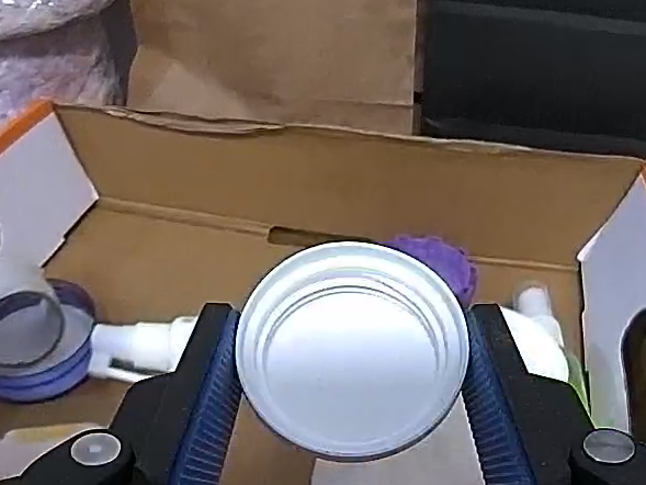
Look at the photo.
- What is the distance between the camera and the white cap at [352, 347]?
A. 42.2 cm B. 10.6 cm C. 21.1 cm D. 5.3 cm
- B.
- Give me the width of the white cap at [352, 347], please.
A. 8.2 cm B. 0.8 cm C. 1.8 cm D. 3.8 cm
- D.
